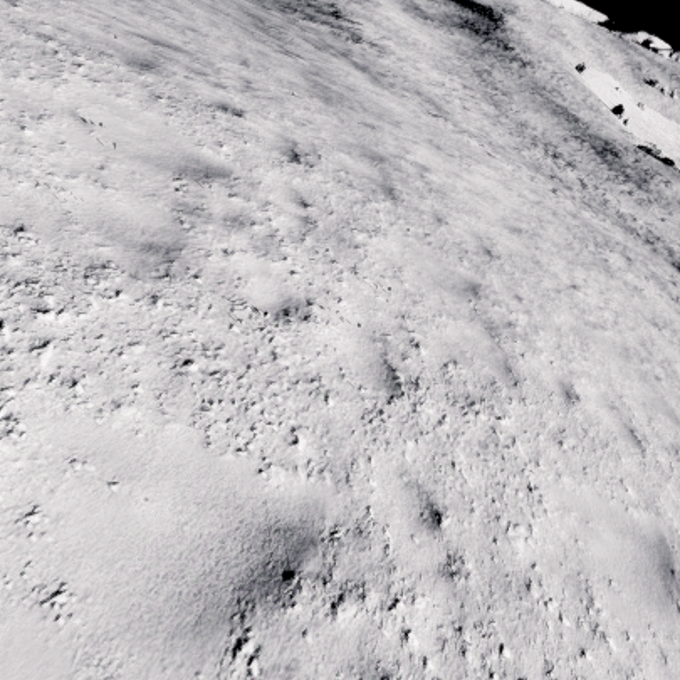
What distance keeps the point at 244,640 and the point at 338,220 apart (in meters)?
5.27

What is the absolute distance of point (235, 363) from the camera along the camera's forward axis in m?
3.78

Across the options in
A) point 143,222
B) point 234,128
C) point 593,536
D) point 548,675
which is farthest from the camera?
point 234,128

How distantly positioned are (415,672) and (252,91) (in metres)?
8.69

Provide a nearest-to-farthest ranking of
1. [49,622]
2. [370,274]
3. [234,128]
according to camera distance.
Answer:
[49,622]
[370,274]
[234,128]

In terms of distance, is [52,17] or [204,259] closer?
[204,259]

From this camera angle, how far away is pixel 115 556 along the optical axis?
2.38 metres

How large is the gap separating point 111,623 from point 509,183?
1924cm

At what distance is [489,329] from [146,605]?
5689 millimetres

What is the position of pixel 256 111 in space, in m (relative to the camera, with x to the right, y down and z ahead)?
(-1.28, -3.42, 8.07)

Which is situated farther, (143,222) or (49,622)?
(143,222)

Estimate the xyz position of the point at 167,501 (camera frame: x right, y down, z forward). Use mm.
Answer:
(-898, 834, 2719)

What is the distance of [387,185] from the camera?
9.49 meters

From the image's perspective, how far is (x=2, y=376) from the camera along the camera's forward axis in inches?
105

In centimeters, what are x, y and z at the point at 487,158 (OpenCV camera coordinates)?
(575, -711, 2160)

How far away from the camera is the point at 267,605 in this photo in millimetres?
2640

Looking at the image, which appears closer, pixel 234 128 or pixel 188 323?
pixel 188 323

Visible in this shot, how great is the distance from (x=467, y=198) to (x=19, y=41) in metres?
9.46

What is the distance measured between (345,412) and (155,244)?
1.99m

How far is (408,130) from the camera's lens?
50.5 ft

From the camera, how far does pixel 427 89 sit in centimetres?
3583

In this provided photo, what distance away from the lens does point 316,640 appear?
265cm

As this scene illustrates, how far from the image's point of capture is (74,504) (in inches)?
96.1
